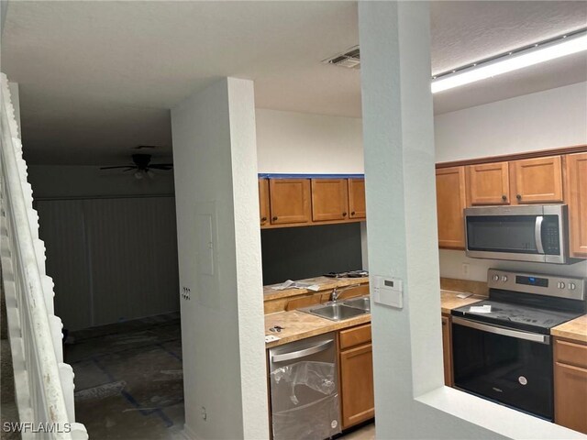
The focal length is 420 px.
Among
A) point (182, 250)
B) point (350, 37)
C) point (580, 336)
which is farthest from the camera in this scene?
point (182, 250)

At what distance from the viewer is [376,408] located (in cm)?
177

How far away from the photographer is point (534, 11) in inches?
72.3

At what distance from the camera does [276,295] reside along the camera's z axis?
141 inches

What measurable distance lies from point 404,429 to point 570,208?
2.18 metres

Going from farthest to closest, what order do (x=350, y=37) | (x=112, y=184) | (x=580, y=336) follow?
1. (x=112, y=184)
2. (x=580, y=336)
3. (x=350, y=37)

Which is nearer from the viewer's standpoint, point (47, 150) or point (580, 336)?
point (580, 336)

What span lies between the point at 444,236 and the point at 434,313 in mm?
2246

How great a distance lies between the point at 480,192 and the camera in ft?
11.4

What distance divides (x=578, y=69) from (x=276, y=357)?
9.13 feet

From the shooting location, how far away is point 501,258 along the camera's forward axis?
333cm

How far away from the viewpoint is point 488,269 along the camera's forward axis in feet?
12.3

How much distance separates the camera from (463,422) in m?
1.40

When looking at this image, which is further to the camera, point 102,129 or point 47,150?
point 47,150

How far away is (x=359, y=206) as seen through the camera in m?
3.96

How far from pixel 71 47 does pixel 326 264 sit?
135 inches

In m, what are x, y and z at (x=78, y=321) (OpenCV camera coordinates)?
(-3.53, 1.66, 6.91)

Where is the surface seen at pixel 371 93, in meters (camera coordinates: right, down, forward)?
(0.31, -0.51, 1.70)

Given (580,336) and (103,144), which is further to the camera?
(103,144)

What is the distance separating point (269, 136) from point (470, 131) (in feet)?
6.18

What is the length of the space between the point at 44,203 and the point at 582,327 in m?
7.14

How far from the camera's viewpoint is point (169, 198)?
791 cm

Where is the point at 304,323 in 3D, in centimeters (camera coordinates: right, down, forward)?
(8, 79, 320)
